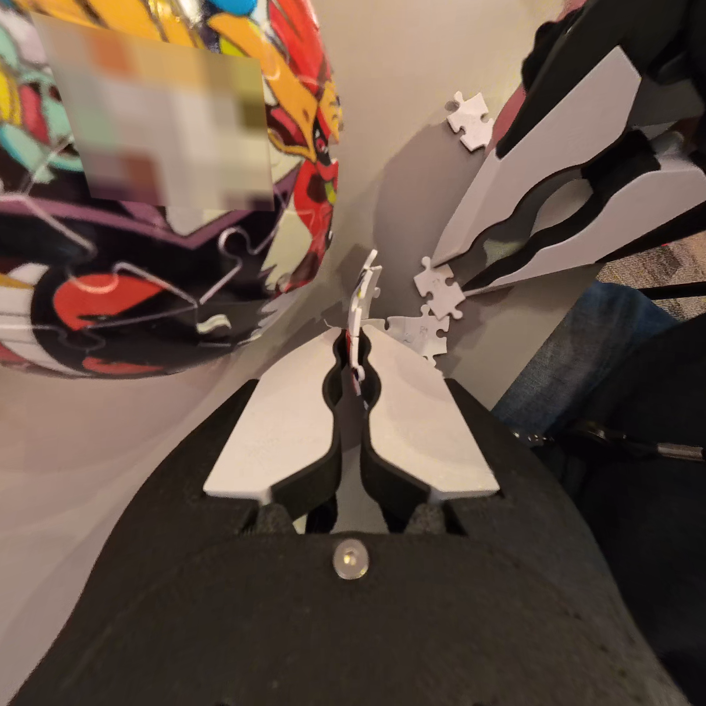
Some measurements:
<question>I need to know: is the worktop at [76, 439] over 90 mm from the camera? Reply YES or NO.</question>
<answer>YES</answer>
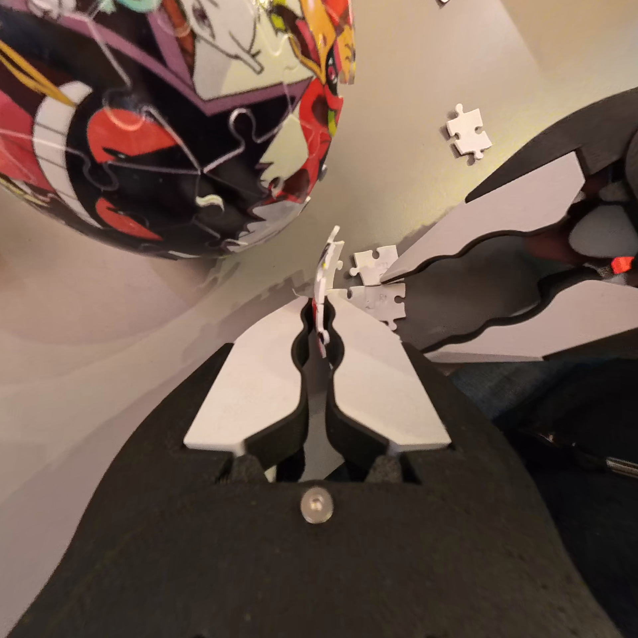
<question>I need to know: is the colourful puzzle ball at [165, 131] over 40 mm from the camera? Reply YES or NO.</question>
<answer>YES</answer>
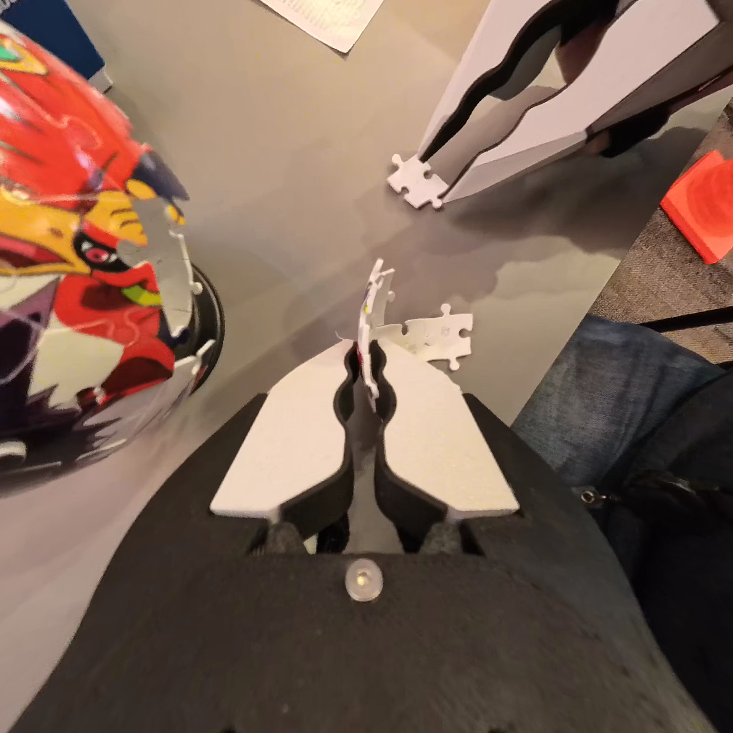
<question>I need to know: is the black stand at [212, 317] over 300 mm from the camera? Reply YES or NO.</question>
<answer>NO</answer>
